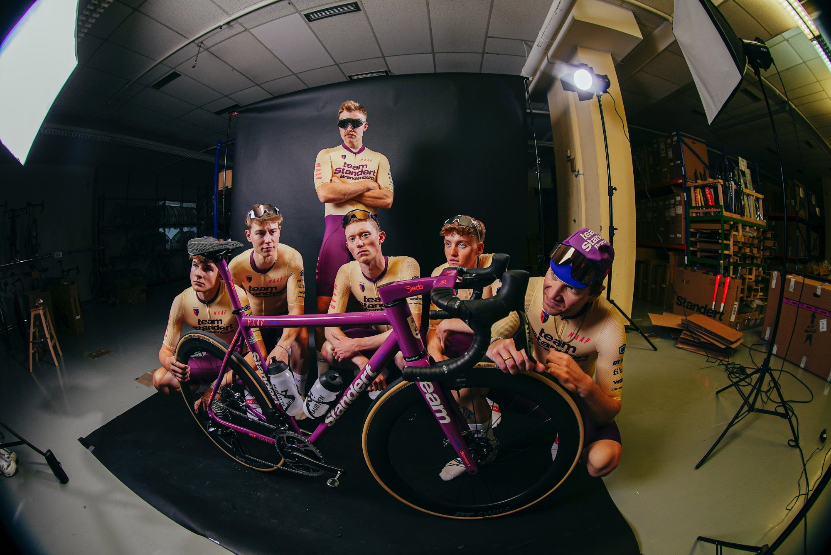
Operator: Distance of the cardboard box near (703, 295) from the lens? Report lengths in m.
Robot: 2.70 m
